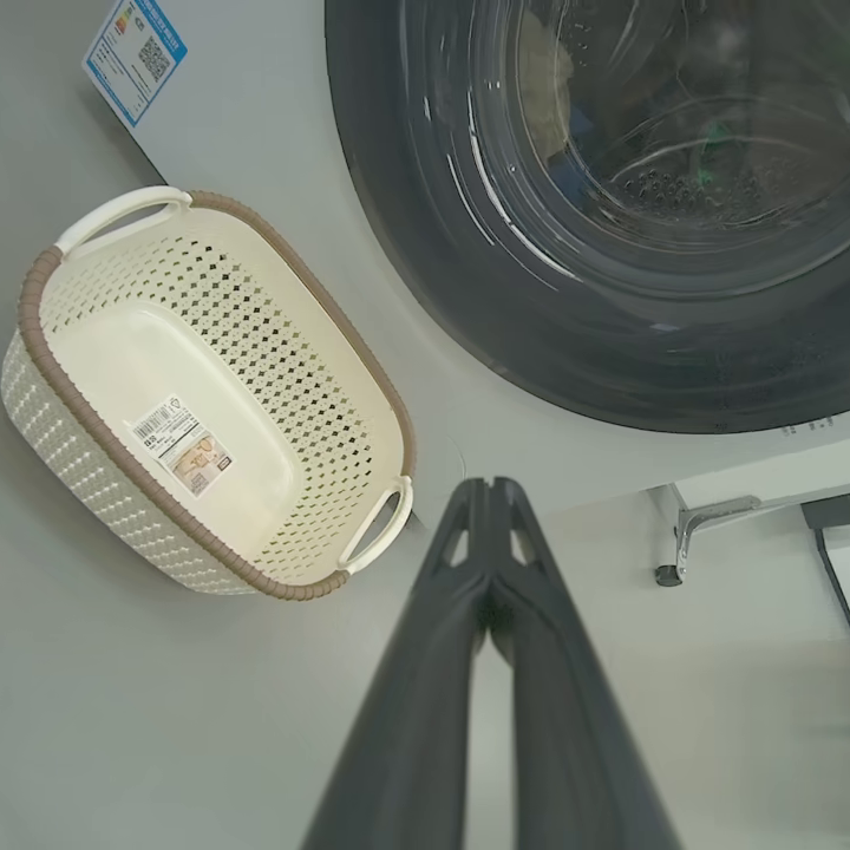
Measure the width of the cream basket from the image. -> roughly 297 millimetres
